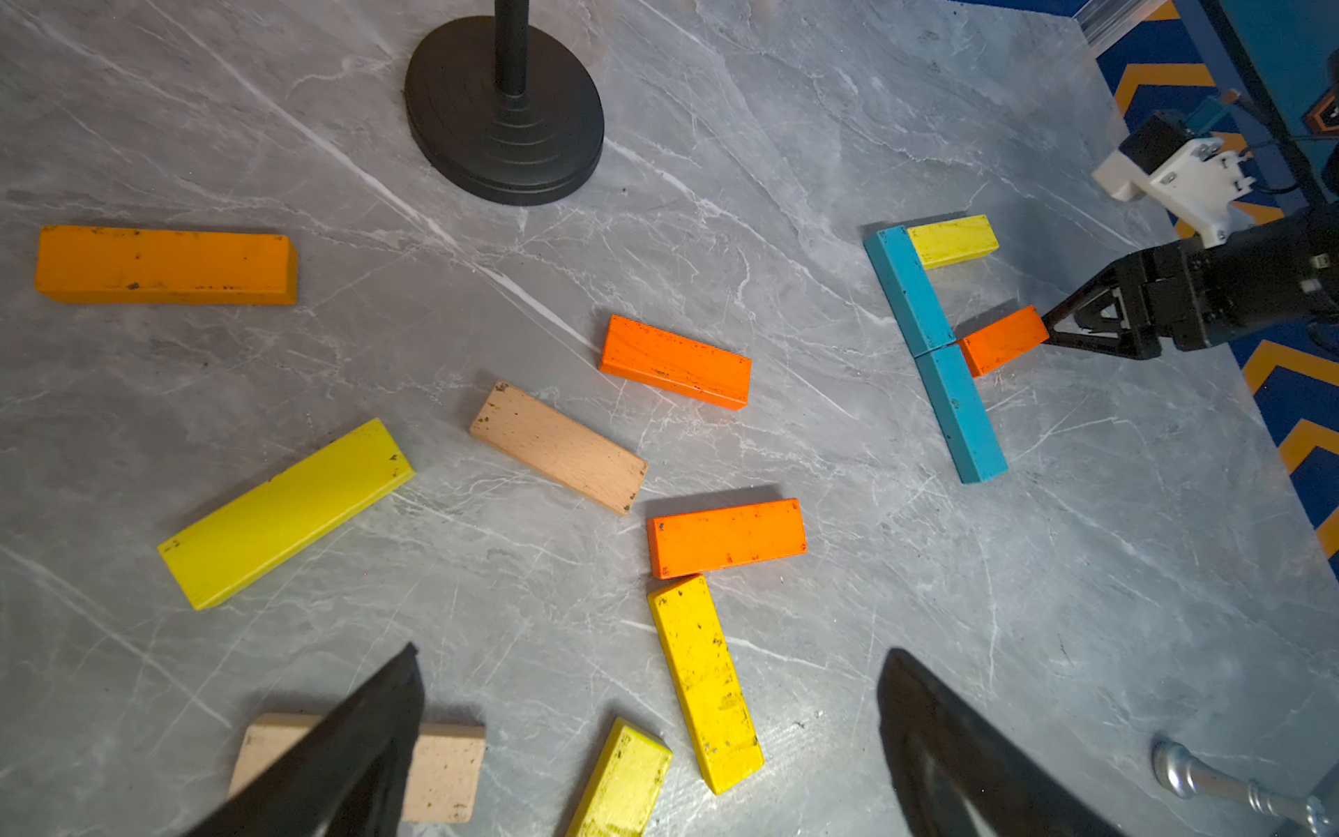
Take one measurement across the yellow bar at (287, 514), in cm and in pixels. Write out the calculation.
Real size ≈ 3.0 cm
Edge pixels: (267, 481), (307, 545)
Apparent size = √((307 − 267)² + (545 − 481)²) = 75 px
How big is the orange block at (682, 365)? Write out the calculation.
Real size ≈ 8.7 cm
Edge pixels: (606, 343), (749, 384)
Apparent size = √((749 − 606)² + (384 − 343)²) = 149 px
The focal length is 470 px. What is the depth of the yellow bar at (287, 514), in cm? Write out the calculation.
Distance from the camera = focal length × real size / apparent size = 470 × 3.0 / 75 = 18.8 cm
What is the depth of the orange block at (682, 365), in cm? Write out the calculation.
Distance from the camera = focal length × real size / apparent size = 470 × 8.7 / 149 = 27.4 cm
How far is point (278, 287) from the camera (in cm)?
21.8
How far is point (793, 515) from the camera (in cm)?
26.9
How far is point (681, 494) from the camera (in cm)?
26.8
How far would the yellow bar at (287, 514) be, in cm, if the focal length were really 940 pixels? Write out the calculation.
Distance from the camera = focal length × real size / apparent size = 940 × 3.0 / 75 = 37.6 cm
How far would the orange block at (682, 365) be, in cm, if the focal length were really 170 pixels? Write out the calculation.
Distance from the camera = focal length × real size / apparent size = 170 × 8.7 / 149 = 9.9 cm
